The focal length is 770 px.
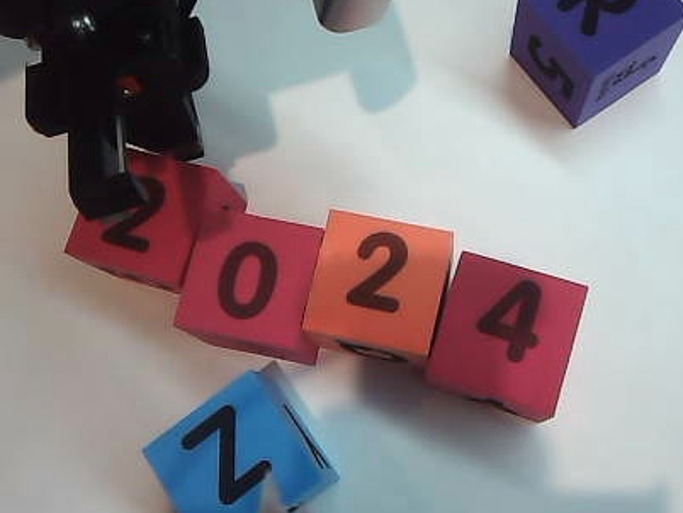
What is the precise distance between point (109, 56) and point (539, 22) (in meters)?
0.185

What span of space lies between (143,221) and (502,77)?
182mm

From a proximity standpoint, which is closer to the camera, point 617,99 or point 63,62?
point 63,62

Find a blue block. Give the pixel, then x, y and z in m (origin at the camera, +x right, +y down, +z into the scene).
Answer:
[237,461], at (-0.039, 0.076, 0.290)

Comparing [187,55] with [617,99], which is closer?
[187,55]

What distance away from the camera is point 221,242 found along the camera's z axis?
312 millimetres

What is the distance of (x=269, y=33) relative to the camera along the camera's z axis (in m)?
0.392

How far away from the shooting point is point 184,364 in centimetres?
35.3

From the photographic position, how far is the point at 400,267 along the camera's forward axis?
0.300 metres

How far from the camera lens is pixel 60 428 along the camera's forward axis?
35.2cm

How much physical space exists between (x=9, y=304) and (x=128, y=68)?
0.593ft

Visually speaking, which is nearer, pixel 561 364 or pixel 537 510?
pixel 561 364

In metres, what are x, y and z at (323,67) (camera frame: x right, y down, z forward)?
(-0.009, -0.095, 0.384)

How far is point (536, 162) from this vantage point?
1.174 ft

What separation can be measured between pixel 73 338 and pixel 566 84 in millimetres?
252

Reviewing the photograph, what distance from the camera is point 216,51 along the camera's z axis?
1.292 feet

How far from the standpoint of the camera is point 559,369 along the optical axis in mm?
284

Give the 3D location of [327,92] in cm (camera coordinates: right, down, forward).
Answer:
(-0.7, -8.1, 38.0)
